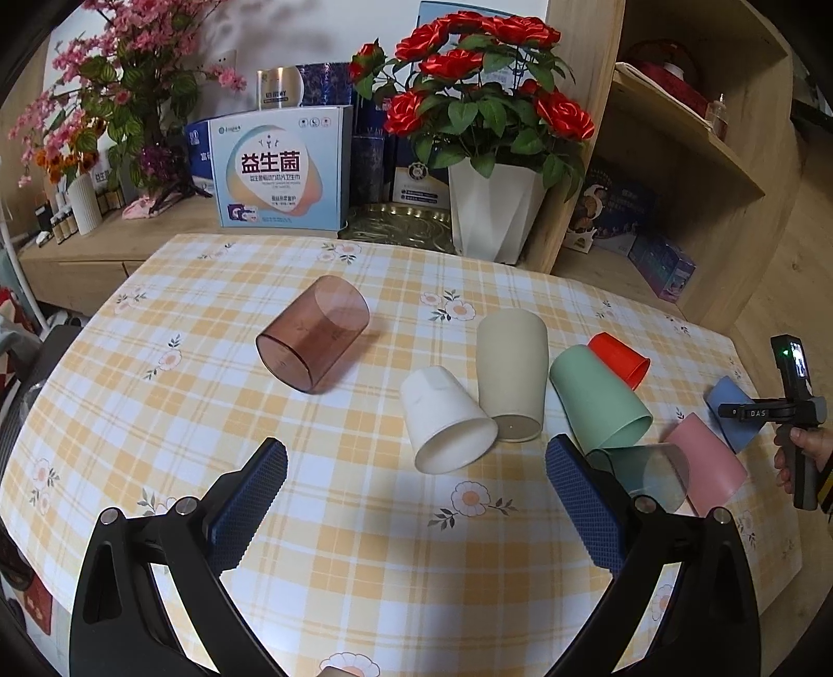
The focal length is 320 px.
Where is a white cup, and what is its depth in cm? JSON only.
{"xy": [458, 422], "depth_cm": 20.5}
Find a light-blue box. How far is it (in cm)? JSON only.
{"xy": [279, 163], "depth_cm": 47.0}
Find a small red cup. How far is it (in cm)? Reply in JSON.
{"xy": [623, 360], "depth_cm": 28.7}
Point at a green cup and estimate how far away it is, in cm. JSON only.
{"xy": [605, 414], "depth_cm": 22.9}
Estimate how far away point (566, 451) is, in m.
0.093
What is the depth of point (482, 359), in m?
0.281
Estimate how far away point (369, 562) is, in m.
0.185
